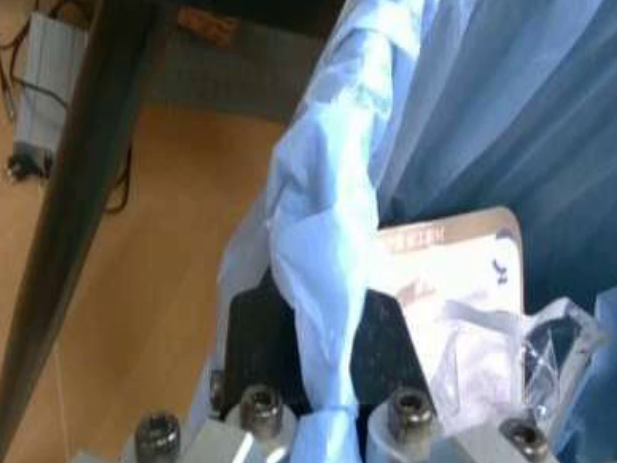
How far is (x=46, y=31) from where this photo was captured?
1002 millimetres

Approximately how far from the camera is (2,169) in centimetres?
88.4

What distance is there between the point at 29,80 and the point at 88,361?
42.0 centimetres

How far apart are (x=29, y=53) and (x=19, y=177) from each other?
19.5 cm

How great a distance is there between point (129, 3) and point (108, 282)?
0.702 metres

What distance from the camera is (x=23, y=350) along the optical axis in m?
0.471

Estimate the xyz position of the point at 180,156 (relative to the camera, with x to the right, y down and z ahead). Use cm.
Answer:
(-28.3, -12.1, 111.8)

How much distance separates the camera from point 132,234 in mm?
977

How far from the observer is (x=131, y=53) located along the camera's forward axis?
305 millimetres

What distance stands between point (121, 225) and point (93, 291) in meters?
0.126

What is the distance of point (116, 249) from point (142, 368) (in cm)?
18.4

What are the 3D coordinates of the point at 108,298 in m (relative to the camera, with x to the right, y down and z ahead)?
(-0.363, 0.092, 0.898)

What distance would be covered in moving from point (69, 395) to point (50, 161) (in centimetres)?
33.5

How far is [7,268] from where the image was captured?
82.0cm

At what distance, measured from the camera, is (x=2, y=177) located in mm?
878

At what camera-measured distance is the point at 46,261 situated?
41.1 centimetres

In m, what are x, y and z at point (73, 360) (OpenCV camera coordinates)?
(-0.395, 0.163, 0.820)

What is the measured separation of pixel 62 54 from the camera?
1.000 m
